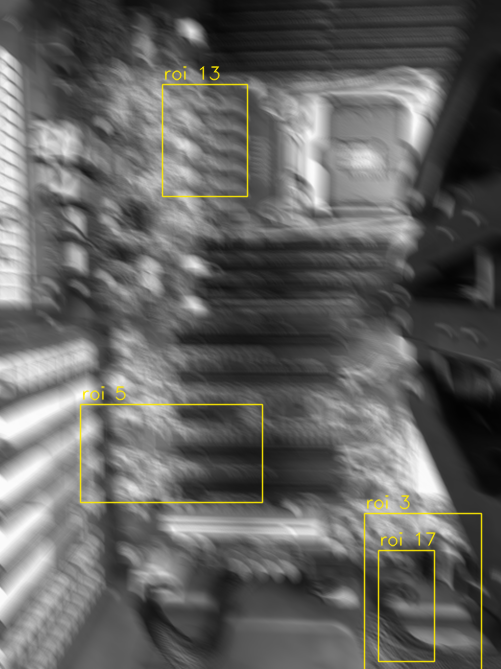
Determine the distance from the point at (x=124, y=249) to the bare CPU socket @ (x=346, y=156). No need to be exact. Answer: Roughly 5 inches in a straight line.
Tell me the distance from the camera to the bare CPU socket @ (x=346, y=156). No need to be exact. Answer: Estimated at 8 inches.
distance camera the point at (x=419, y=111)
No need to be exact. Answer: I'd estimate 8 inches.
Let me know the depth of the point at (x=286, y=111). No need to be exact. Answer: 8 inches, roughly.
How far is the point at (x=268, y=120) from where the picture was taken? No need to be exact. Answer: 9 inches, roughly.
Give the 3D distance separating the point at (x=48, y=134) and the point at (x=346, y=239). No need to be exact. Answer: Close to 6 inches.
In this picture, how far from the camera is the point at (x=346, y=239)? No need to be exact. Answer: Around 9 inches.
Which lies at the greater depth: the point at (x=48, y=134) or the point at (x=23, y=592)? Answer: The point at (x=48, y=134) is deeper.
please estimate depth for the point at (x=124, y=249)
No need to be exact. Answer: I'd estimate 9 inches.
